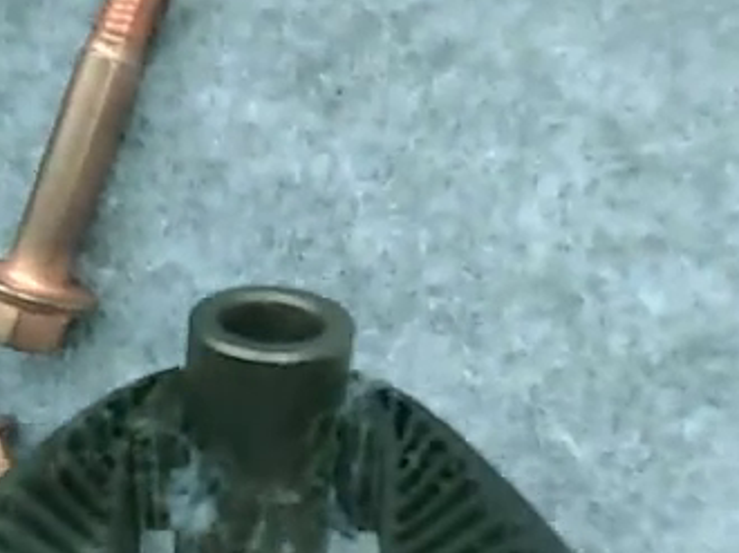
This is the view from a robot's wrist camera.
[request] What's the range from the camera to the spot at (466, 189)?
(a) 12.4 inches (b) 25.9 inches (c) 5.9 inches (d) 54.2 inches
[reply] c
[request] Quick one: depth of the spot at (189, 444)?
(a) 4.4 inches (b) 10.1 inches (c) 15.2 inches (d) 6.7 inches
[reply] a
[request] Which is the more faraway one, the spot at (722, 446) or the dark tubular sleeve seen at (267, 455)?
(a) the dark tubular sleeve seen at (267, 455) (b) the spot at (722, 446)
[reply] b
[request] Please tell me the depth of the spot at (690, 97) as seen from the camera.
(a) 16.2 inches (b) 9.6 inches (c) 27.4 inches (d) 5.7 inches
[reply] d
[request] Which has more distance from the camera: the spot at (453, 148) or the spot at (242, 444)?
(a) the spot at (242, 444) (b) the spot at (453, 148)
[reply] b
